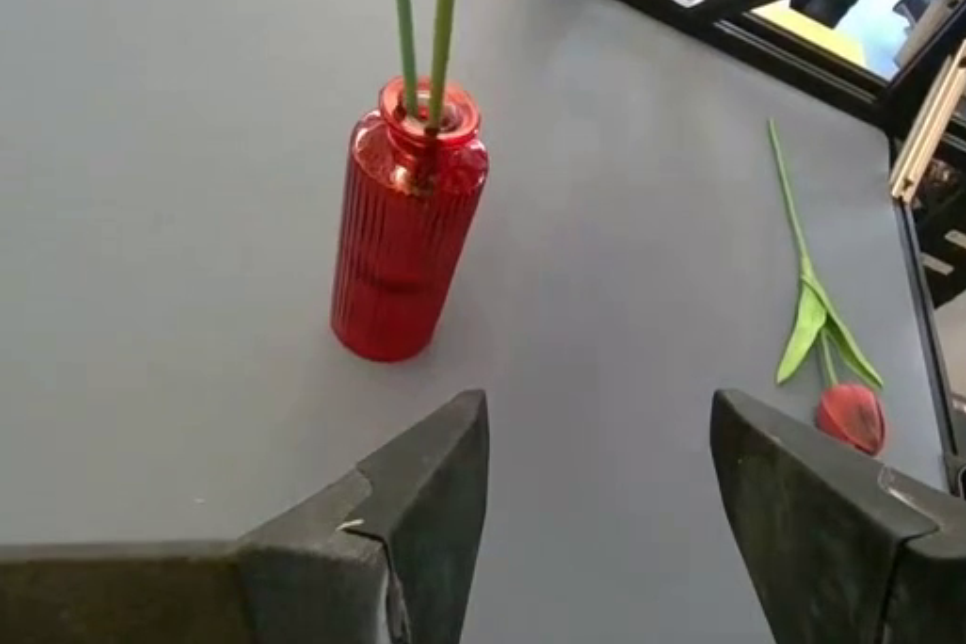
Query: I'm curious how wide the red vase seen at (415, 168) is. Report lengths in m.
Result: Approximately 0.048 m.
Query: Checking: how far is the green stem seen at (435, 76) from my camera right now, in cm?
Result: Roughly 20.0 cm from the viewpoint.
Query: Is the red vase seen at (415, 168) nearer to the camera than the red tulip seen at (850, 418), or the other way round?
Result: The red vase, I think.
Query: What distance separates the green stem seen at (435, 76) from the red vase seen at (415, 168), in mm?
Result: Best guess: 31 mm.
